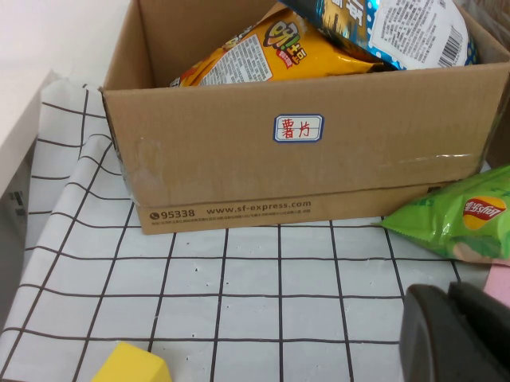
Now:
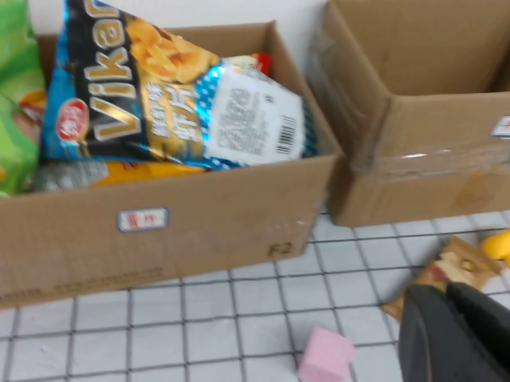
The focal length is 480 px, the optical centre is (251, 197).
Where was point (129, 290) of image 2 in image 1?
[278, 227]
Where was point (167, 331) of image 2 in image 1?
[319, 265]
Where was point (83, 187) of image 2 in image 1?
[244, 83]
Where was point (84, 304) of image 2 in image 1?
[234, 235]
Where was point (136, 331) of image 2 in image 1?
[287, 262]
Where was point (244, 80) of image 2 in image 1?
out of view
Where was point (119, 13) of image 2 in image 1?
out of view
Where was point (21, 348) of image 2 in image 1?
[176, 267]
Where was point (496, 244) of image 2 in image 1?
out of view
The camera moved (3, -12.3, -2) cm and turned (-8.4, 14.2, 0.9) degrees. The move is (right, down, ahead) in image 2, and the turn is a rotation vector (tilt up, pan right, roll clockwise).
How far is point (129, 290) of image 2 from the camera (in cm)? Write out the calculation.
In image 1: (278, 227)
Lens distortion: small
Corrected for the turn = (278, 227) rotated by (8.4, -14.2, -0.9) degrees = (158, 157)
Parallax in y = 157 - 290 = -133 px
Pixels from centre = 157 - 197 = -40 px
Depth = (focal length · move down - pixels from centre · move ahead) / parallax = (480 · (-12.3) - (-40) · (-2)) / (-133) = (-5904 - 80) / (-133) = -5984 / (-133) = 45.0 cm
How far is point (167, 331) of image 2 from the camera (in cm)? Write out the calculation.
In image 1: (319, 265)
Lens distortion: small
Corrected for the turn = (319, 265) rotated by (8.4, -14.2, -0.9) degrees = (200, 194)
Parallax in y = 194 - 331 = -137 px
Pixels from centre = 194 - 197 = -3 px
Depth = (focal length · move down - pixels from centre · move ahead) / parallax = (480 · (-12.3) - (-3) · (-2)) / (-137) = (-5904 - 6) / (-137) = -5910 / (-137) = 43.1 cm
